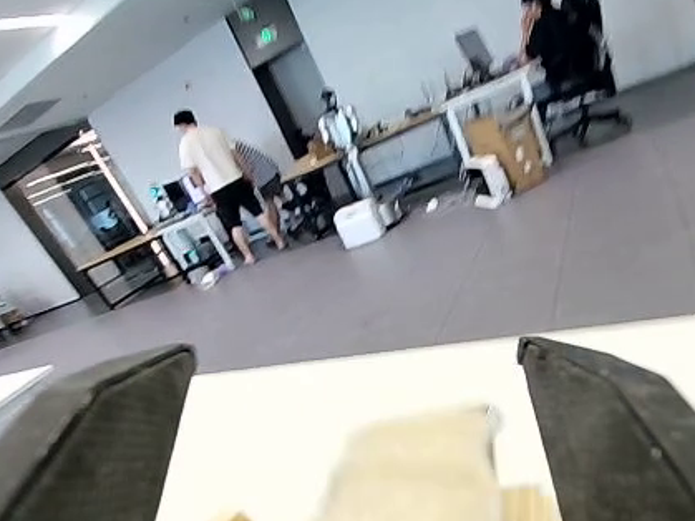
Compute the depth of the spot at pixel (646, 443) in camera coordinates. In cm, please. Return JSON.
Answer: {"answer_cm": 6}
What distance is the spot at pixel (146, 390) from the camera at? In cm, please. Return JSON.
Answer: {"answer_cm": 8}
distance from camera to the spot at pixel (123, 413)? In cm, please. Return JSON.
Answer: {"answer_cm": 7}
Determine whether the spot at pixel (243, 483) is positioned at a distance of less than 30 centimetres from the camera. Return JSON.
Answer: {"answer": false}
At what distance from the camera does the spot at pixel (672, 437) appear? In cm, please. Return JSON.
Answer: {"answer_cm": 6}
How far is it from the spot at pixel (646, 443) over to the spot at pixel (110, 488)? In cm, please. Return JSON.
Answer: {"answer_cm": 7}
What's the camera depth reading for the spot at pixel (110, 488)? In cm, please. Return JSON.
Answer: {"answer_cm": 7}
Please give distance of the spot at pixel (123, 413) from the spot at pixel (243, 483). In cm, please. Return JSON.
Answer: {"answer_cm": 47}
